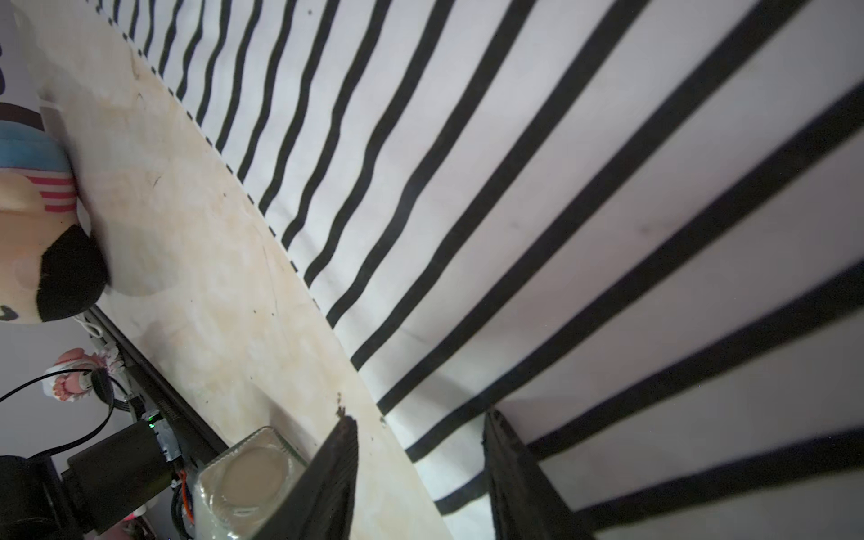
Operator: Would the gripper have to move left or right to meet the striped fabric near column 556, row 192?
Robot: Right
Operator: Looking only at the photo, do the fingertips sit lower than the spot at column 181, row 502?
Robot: No
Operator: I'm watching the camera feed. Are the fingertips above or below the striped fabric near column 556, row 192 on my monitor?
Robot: Below
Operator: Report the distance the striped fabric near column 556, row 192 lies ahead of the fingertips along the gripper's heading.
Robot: 9 millimeters
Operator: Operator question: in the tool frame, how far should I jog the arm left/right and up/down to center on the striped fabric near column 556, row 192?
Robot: Right by 33 millimeters, up by 68 millimeters
